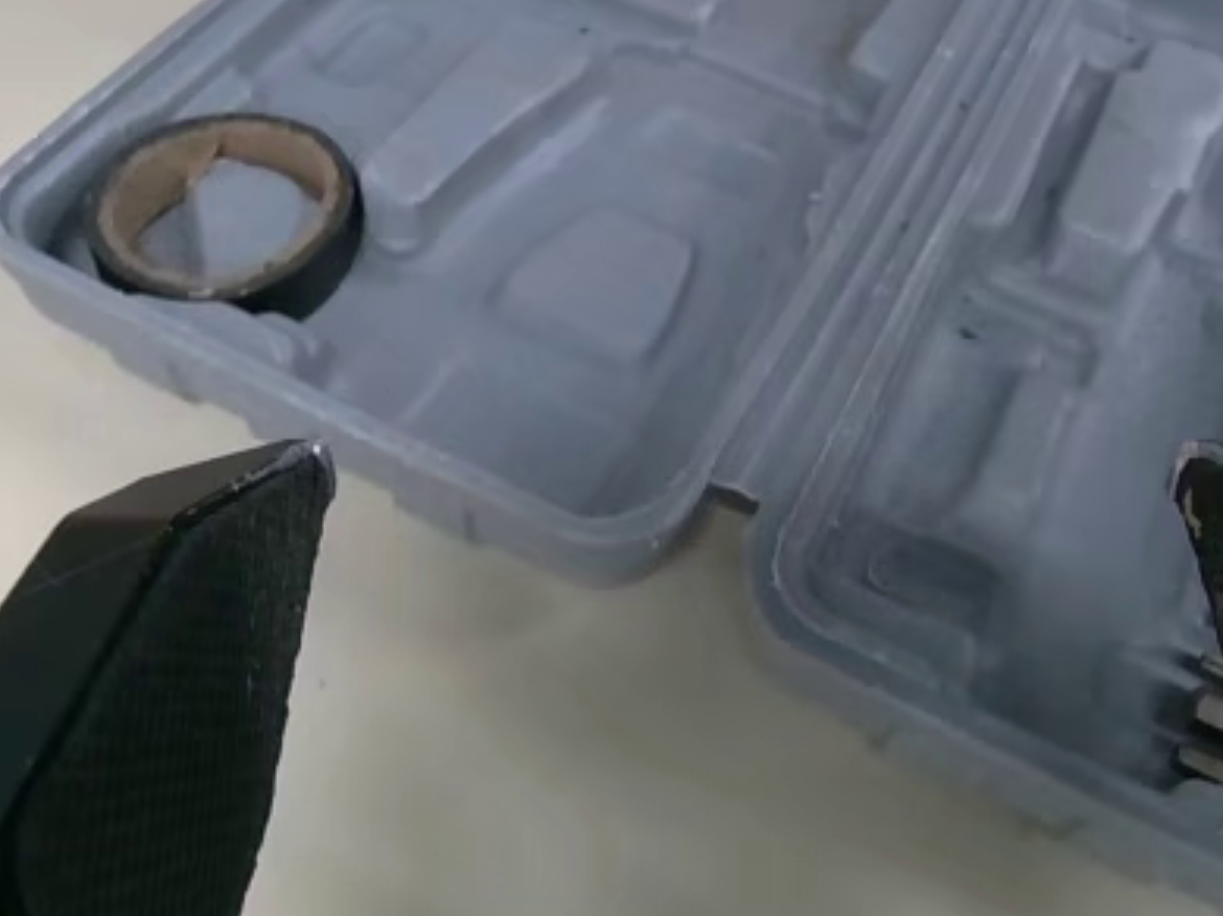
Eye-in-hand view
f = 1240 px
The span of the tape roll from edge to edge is 44 mm.
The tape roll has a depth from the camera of 208 mm.
